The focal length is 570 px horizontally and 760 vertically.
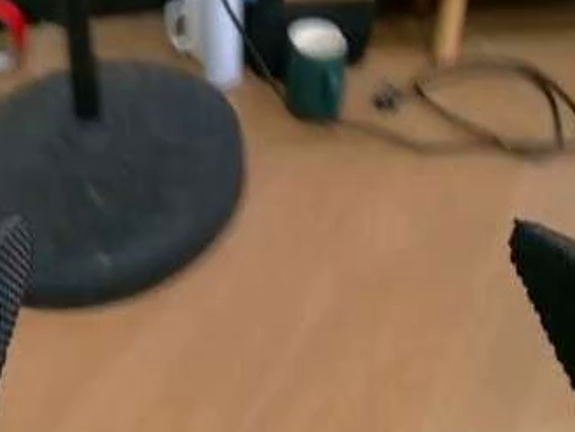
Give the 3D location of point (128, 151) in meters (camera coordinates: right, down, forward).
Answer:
(-0.214, -0.065, 0.738)

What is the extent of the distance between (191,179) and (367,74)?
0.41 metres

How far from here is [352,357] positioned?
621mm

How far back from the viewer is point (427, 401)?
594mm

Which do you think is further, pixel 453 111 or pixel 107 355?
pixel 453 111

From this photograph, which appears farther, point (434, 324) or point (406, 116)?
point (406, 116)

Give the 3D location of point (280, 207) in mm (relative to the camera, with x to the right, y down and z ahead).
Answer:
(-12, -9, 773)

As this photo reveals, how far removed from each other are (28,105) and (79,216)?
23.3cm

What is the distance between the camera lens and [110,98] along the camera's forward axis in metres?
0.81

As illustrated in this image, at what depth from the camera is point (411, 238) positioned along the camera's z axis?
746 mm

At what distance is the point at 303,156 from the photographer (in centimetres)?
85.0

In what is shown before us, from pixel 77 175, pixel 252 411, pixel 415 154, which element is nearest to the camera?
pixel 252 411

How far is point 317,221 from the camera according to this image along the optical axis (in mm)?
759

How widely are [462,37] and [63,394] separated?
86.3cm

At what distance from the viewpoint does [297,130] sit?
0.89 meters

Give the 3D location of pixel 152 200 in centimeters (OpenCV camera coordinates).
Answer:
(-16.9, -1.5, 69.0)

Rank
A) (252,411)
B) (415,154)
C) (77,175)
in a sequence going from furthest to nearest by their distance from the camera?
1. (415,154)
2. (77,175)
3. (252,411)

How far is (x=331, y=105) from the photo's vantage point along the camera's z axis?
0.87 meters

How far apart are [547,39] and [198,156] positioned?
28.31 inches

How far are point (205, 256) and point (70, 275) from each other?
16.8cm

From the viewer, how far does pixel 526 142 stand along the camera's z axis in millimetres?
894

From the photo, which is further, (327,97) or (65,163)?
(327,97)

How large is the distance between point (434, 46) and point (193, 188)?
0.54 meters
